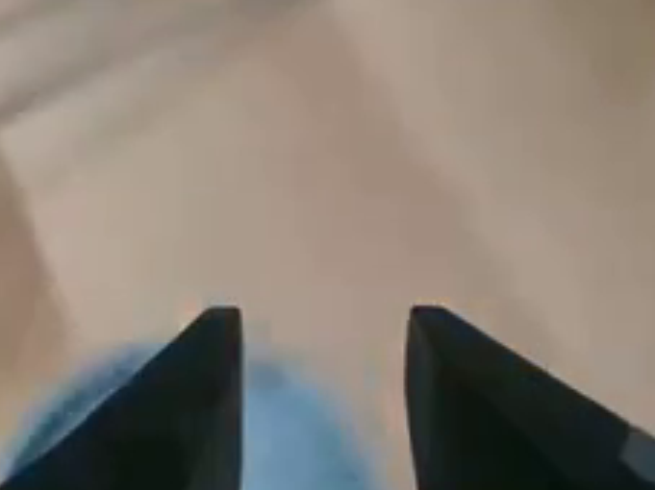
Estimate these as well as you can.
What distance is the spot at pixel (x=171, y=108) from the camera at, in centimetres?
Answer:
Its depth is about 23.4 cm.
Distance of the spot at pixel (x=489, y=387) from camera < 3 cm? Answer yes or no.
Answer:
no
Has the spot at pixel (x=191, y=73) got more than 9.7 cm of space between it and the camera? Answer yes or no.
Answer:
yes
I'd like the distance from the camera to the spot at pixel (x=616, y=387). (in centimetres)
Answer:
The camera is 20.2 cm from the spot at pixel (x=616, y=387).
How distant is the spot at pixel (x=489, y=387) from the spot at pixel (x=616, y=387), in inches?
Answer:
~5.0 in
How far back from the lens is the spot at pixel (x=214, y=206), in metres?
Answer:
The spot at pixel (x=214, y=206) sits about 0.224 m away.
